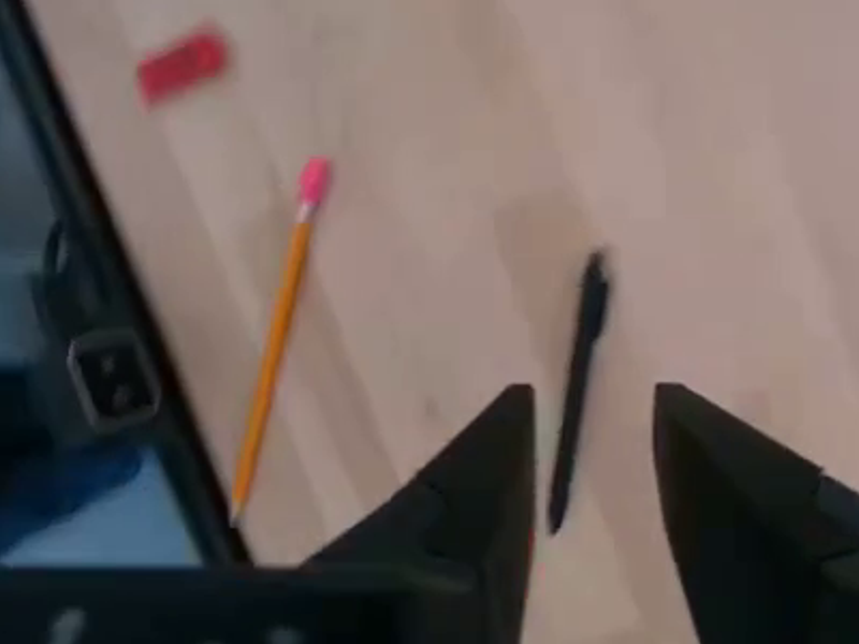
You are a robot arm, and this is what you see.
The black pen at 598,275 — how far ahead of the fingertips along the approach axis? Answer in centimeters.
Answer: approx. 22.9 centimeters
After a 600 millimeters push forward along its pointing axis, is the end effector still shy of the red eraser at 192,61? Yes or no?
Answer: no
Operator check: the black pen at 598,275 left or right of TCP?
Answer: right
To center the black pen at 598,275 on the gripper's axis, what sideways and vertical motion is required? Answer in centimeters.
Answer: right 2.4 centimeters / down 5.7 centimeters
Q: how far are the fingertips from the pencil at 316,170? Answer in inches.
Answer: approx. 11.1 inches
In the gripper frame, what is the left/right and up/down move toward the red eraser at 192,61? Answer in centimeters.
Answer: left 18.4 centimeters / up 4.3 centimeters
